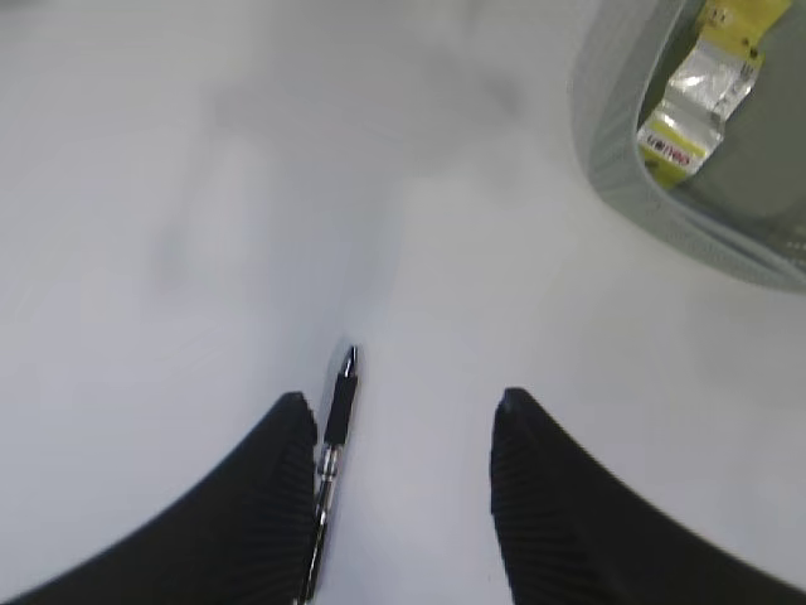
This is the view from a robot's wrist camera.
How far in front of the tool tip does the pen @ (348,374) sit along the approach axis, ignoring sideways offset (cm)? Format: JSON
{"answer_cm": 18.4}
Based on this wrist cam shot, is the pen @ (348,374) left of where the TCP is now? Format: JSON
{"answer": true}
